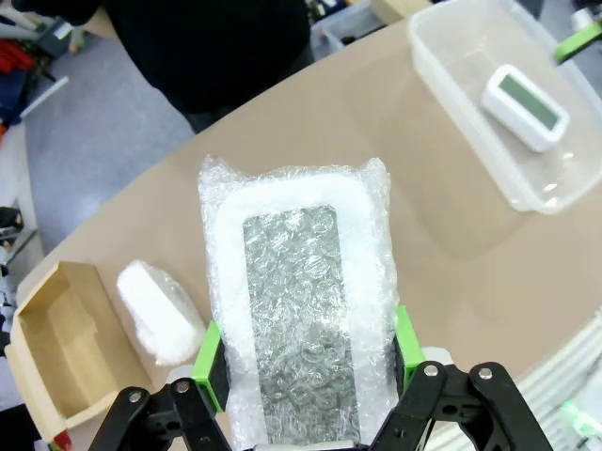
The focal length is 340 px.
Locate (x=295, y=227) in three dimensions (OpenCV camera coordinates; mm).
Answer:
(-3, -1, 131)

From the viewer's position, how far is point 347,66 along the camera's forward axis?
508 mm

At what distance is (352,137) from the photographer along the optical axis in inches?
19.33

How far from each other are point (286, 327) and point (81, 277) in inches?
20.32

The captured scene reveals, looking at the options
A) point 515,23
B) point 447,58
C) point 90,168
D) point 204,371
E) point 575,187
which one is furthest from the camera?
point 90,168

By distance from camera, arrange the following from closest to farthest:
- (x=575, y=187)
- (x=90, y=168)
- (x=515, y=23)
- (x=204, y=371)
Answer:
(x=204, y=371) → (x=515, y=23) → (x=575, y=187) → (x=90, y=168)

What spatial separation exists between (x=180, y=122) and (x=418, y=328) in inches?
61.54

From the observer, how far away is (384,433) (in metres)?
0.08

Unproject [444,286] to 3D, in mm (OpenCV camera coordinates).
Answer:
(195, 76, 443)

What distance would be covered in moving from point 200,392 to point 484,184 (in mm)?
473

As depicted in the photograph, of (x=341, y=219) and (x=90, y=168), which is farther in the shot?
(x=90, y=168)

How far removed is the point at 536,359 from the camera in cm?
40.2

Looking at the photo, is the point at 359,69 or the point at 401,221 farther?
the point at 359,69

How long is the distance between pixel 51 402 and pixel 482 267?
75.1 cm

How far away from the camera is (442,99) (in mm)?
456

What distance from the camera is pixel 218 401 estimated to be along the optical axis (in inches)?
4.42

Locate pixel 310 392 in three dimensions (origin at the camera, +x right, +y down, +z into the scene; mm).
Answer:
(3, 62, 122)

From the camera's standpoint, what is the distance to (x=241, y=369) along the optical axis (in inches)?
4.94

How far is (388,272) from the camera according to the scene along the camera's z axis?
5.00 inches

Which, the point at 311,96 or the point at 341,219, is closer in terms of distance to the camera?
the point at 341,219

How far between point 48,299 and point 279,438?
627 mm

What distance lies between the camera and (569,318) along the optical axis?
0.40 meters

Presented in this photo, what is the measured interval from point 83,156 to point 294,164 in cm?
179.9
